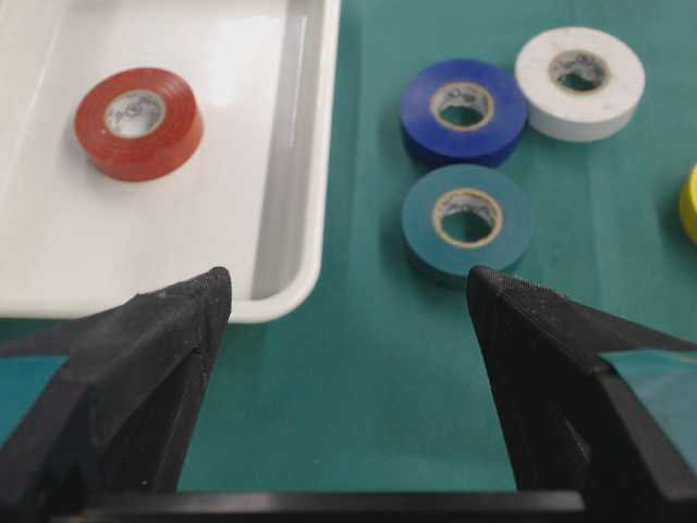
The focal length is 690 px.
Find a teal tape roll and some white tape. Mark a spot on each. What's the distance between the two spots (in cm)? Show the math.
Teal tape roll: pixel (477, 191), depth ≈ 38.2 cm
White tape: pixel (582, 81), depth ≈ 43.6 cm
Offset in the image plane ≈ 10.7 cm
Depth offset = 43.6 - 38.2 = 5.4 cm
Total distance = √(offset in the image plane² + depth offset²) = √(10.7² + 5.4²) = 12.0 cm
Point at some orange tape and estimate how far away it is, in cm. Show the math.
Pixel: (138, 124)
Opposite edges: (80, 144), (196, 105)
Size in pixels = √((196 - 80)² + (144 - 105)²) = 122 px
Physical size ≈ 7.1 cm
Distance from the camera = focal length × physical size / size in pixels = 690 × 7.1 / 122 = 40.2 cm
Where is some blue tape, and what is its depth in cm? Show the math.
Pixel: (475, 84)
Opposite edges: (401, 115), (527, 111)
Size in pixels = √((527 - 401)² + (115 - 111)²) = 126 px
Physical size ≈ 7.4 cm
Distance from the camera = focal length × physical size / size in pixels = 690 × 7.4 / 126 = 40.5 cm
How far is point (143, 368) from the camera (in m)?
0.11
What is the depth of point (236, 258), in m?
0.39
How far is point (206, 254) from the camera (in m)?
0.39
